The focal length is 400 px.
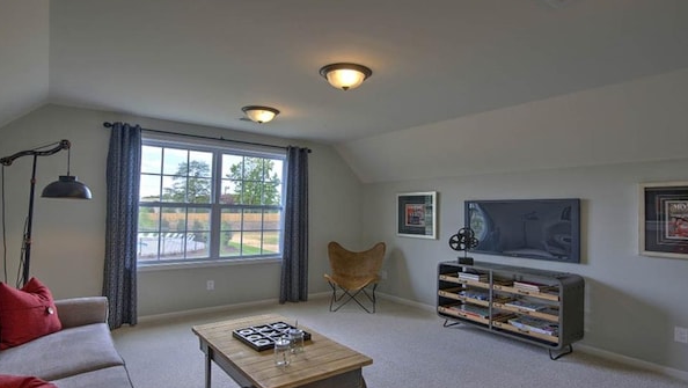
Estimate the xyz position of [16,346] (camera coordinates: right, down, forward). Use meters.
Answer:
(-1.93, 0.90, 2.35)

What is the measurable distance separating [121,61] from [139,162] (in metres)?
1.83

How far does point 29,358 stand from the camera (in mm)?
2170

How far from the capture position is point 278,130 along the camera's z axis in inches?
197

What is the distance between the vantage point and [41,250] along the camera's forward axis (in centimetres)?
389

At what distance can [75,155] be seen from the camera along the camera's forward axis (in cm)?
407

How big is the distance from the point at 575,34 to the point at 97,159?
4355mm

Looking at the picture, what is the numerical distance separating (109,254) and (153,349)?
1.20m

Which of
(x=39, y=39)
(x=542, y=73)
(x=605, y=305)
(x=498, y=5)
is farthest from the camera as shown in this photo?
(x=605, y=305)

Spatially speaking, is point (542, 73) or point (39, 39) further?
point (542, 73)

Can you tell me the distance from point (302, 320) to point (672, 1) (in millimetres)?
4078

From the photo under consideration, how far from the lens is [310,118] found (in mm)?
4338

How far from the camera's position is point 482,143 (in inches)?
167

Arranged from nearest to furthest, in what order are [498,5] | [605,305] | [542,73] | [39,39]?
[498,5], [39,39], [542,73], [605,305]

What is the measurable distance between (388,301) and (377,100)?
3115mm

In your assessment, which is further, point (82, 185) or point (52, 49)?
point (82, 185)

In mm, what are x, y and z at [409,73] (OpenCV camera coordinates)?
(471, -866, 2883)

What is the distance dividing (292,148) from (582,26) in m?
3.90

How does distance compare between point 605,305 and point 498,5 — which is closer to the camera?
point 498,5

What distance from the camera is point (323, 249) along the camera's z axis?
582cm

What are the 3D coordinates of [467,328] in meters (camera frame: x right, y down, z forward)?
(1.34, 1.47, 4.32)

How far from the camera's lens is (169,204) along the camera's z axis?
4673mm

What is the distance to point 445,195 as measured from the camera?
16.7ft
